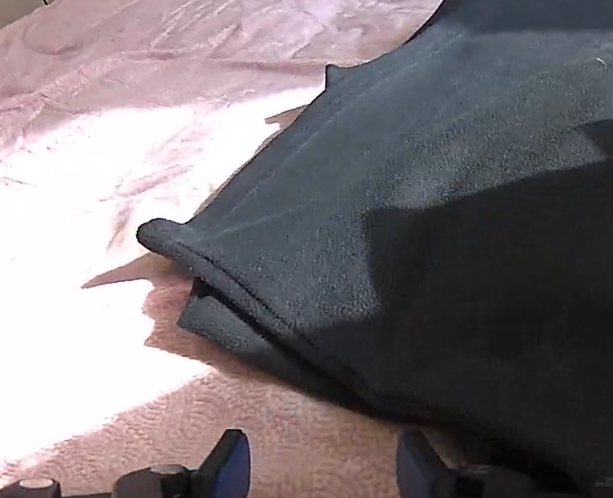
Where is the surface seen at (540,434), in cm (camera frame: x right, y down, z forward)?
(7.6, 6.0, 17.9)

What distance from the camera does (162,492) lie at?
0.090 metres

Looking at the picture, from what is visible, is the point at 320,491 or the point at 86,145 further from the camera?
the point at 86,145

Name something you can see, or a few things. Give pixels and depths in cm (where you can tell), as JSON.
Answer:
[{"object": "dark grey fleece garment", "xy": [537, 203]}, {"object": "pink-quilted bed", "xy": [14, 203], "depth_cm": 50.4}]

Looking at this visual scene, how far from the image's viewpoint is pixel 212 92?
21.84 inches

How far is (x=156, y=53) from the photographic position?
702 mm

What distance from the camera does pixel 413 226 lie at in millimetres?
276

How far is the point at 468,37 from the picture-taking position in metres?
0.421

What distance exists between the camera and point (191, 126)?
0.509m

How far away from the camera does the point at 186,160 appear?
46.0cm

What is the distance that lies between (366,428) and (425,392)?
29 mm

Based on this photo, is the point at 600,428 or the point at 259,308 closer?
the point at 600,428

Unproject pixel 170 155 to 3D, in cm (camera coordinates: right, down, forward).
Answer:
(-11.1, -7.7, 47.8)

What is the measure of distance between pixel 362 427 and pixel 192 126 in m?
0.358

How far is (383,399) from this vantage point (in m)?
0.214

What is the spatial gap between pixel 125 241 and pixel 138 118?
0.681 feet

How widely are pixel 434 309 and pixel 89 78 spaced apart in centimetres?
61.6

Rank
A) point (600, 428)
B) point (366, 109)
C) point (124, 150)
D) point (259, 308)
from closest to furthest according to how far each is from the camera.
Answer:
1. point (600, 428)
2. point (259, 308)
3. point (366, 109)
4. point (124, 150)
